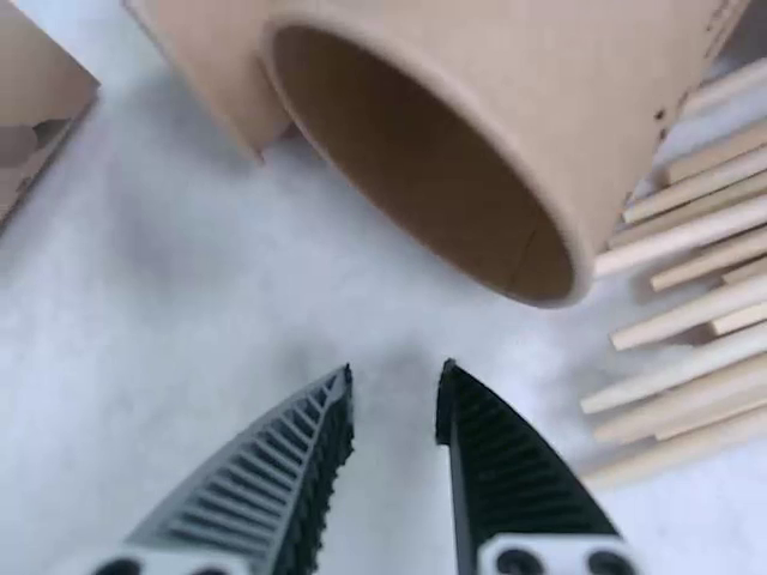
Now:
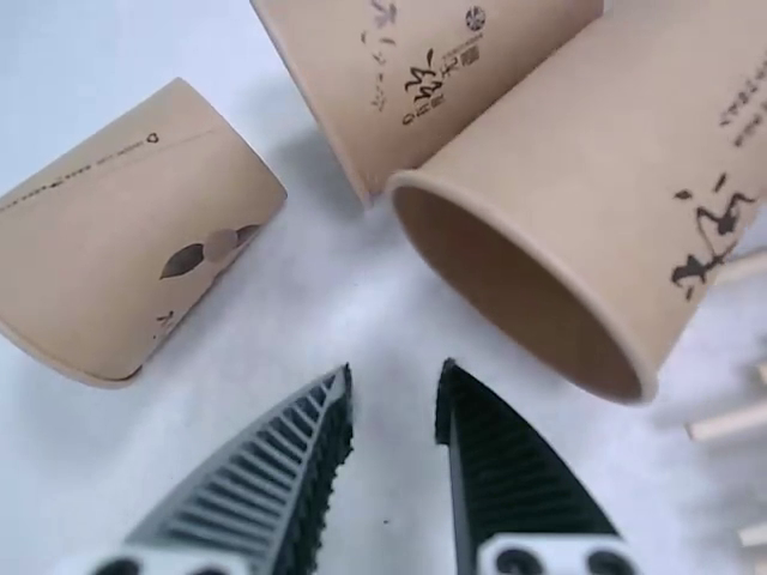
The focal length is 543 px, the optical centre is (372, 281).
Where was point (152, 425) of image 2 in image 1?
out of view
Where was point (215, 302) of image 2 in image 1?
[31, 214]
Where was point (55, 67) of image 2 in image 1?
out of view
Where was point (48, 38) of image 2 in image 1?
out of view
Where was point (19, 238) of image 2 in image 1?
out of view
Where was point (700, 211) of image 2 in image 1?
moved
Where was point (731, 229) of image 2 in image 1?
moved
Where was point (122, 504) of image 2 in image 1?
out of view
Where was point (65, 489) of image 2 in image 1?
out of view
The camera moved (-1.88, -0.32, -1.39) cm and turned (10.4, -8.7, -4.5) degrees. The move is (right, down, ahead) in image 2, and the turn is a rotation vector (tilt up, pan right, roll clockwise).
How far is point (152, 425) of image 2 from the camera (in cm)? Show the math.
In image 1: out of view, so can't triangulate
Estimated depth ~ 18.1 cm
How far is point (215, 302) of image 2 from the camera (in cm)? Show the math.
In image 1: (31, 214)
Lens distortion: small
Without the rotation = (31, 214) rotated by (-10.4, 8.7, 4.5) degrees = (141, 293)
Parallax in x = 141 - 215 = -74 px
Pixels from centre = 141 - 372 = -231 px
Depth = (focal length * move right - pixels from centre * move ahead) / parallax = (543 * (-1.88) - (-231) * (-1.39)) / (-74) = (-1020.84 - 321.09) / (-74) = -1341.93 / (-74) = 18.1 cm
